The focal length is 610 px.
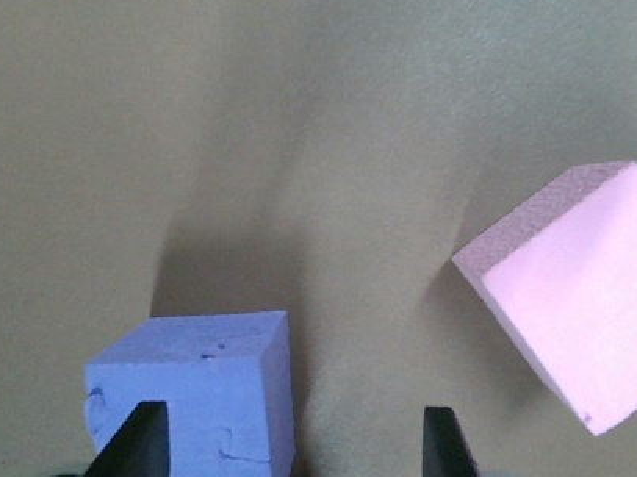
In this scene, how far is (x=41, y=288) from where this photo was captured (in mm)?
261

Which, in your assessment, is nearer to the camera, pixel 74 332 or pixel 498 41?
pixel 498 41

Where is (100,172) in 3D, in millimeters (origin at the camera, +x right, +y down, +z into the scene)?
(-90, -27, 253)

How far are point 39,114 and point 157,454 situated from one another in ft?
0.544

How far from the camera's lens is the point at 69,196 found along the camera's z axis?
0.838 feet

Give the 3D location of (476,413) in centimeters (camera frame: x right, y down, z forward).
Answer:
(6.6, 7.3, 25.3)

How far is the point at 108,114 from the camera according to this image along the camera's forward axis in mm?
251

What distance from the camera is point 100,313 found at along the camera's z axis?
26.0cm

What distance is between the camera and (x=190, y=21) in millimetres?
244

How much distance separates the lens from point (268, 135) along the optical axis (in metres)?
0.247

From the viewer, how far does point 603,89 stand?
0.770 feet

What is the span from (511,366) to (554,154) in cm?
8.9

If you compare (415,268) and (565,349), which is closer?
(565,349)

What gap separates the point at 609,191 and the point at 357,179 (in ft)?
0.321

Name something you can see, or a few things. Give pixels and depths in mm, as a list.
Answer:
- pink block [603, 294]: 184 mm
- purple block [196, 427]: 199 mm

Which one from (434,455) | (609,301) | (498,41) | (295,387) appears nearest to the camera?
(434,455)

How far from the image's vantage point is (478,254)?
0.706ft

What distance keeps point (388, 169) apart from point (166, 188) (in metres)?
0.092
